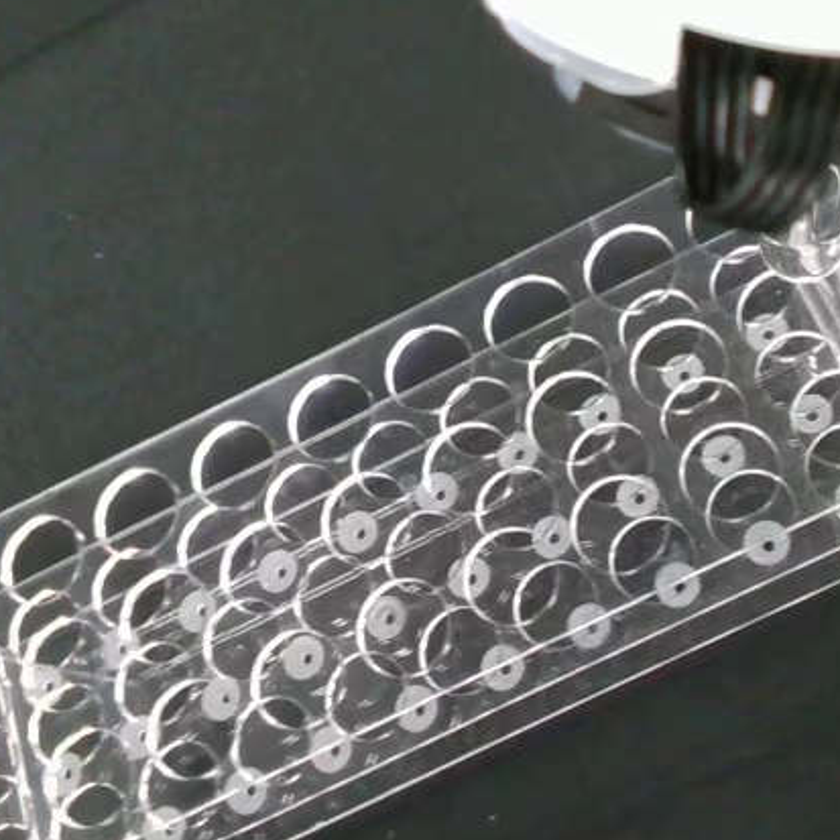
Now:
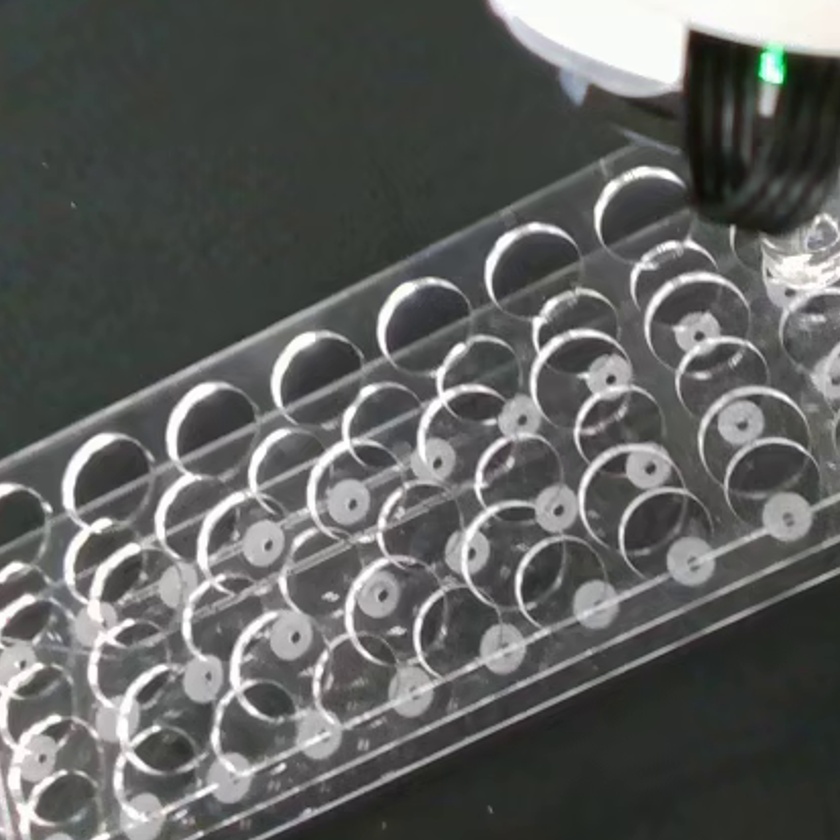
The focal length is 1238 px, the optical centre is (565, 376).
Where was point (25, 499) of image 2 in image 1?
[60, 528]
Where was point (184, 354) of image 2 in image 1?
[205, 395]
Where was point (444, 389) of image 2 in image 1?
[447, 426]
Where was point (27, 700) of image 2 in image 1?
[61, 713]
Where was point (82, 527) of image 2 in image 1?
[112, 555]
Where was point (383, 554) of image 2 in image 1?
[391, 578]
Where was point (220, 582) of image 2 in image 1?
[241, 604]
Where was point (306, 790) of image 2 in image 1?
[317, 799]
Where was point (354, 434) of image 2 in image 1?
[364, 467]
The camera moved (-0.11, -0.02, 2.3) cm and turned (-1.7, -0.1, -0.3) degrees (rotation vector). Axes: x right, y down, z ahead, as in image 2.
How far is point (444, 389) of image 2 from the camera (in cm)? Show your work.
Match in image 1: (447, 426)
Lens distortion: small
Corrected for the turn = (447, 426) rotated by (1.7, 0.1, 0.3) degrees = (449, 389)
Disparity in x = 449 - 444 = 5 px, too small to triangulate
Estimated depth ≈ 30.9 cm
